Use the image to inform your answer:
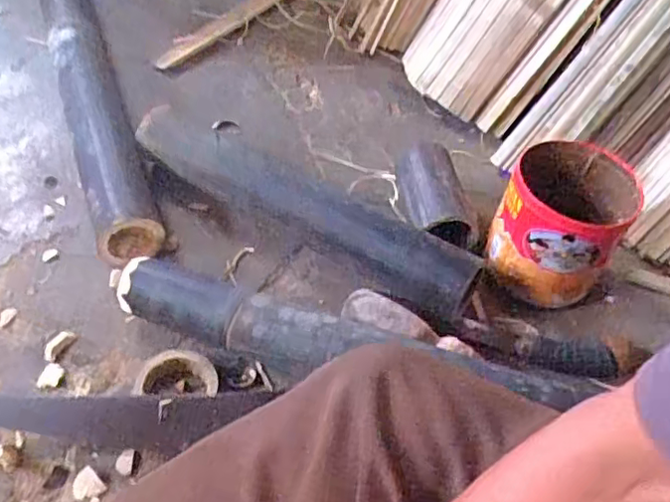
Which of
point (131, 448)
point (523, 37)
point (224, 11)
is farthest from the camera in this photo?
point (224, 11)

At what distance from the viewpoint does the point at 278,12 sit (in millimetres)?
1198

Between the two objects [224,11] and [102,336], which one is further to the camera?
[224,11]

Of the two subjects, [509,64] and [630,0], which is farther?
[509,64]

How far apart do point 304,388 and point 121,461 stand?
0.302 meters

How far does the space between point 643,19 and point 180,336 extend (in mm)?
707

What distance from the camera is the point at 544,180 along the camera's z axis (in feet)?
2.517

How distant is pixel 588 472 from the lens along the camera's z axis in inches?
10.96

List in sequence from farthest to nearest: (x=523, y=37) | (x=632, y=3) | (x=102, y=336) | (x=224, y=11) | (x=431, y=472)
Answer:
1. (x=224, y=11)
2. (x=523, y=37)
3. (x=632, y=3)
4. (x=102, y=336)
5. (x=431, y=472)

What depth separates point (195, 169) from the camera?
32.86 inches

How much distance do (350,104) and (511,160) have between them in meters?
0.302

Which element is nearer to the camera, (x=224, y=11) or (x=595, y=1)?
(x=595, y=1)

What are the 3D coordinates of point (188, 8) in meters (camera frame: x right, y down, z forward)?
(-0.336, -0.555, 1.370)

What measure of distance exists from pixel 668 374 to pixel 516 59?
76.5cm

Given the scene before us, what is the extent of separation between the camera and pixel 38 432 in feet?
1.968

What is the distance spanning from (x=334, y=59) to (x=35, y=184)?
0.619m

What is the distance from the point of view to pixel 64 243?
0.775 metres

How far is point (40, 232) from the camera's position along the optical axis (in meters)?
0.785

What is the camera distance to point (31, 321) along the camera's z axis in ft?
2.277

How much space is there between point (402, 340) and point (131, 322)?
1.029ft

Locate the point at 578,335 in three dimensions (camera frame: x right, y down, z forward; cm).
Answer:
(30.4, 10.5, 77.0)

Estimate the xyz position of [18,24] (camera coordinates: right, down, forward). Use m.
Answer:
(-0.609, -0.436, 1.147)

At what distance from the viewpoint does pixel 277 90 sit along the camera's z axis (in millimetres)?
1074
